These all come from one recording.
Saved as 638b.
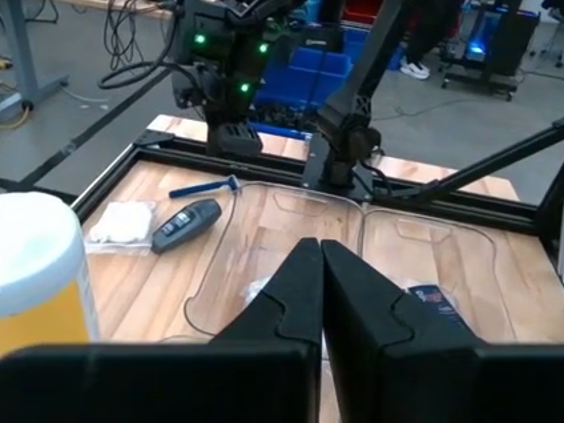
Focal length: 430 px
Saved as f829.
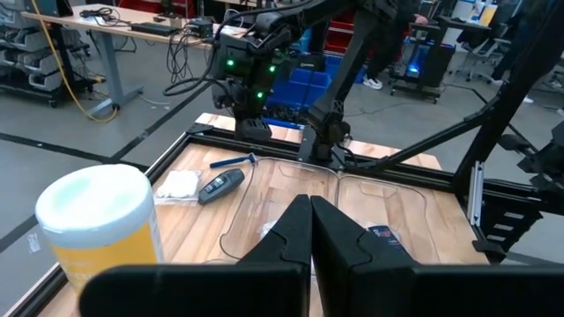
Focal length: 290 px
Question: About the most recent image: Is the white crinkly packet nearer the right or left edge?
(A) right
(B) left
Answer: B

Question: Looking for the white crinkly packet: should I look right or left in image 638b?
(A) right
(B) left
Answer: B

